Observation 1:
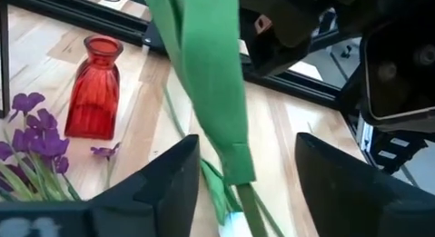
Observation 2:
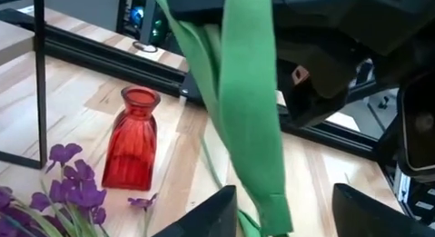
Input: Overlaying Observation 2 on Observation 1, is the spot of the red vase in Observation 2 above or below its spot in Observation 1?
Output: Below.
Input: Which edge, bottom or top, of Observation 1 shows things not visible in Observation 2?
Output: Bottom.
